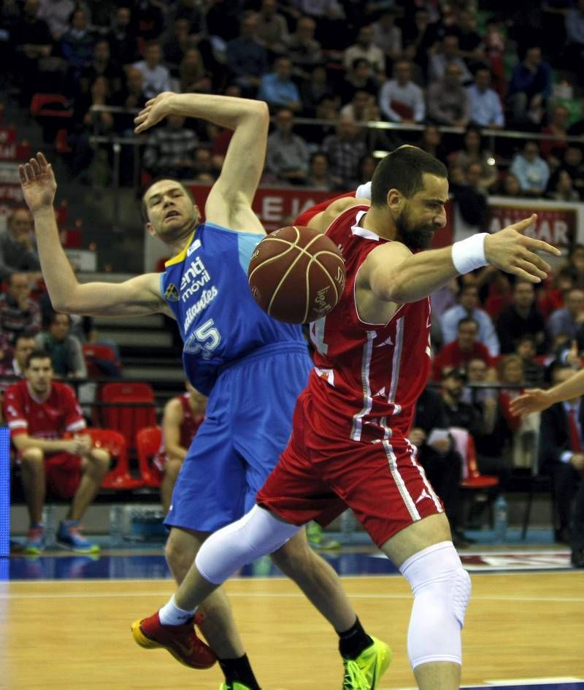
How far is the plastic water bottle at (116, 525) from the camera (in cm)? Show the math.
Edges: (115, 505), (115, 546)
True size ~ 33.6 cm
Size in the image = 546 - 505 = 41 px
Focal length ~ 1270 px
Depth = focal length * true size / size in the image = 1270 * 33.6 / 41 = 1040.8 cm
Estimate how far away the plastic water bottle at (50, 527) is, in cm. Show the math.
Edges: (49, 505), (49, 547)
True size ~ 34.9 cm
Size in the image = 547 - 505 = 42 px
Depth = focal length * true size / size in the image = 1270 * 34.9 / 42 = 1055.3 cm
